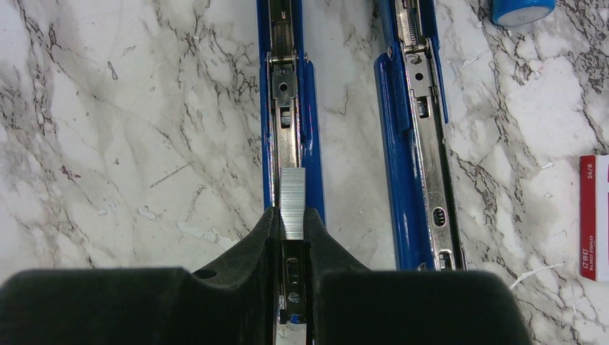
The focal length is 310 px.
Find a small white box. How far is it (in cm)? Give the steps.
Position in the image: (593, 216)
Edges: (594, 154), (594, 280)
Span in the image = 280 - 154 = 126 px
Real span ≈ 6.8 cm
Depth = focal length · real span / span in the image = 310 · 6.8 / 126 = 16.7 cm
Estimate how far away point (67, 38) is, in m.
0.197
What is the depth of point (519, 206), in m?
0.178
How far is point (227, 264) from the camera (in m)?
0.080
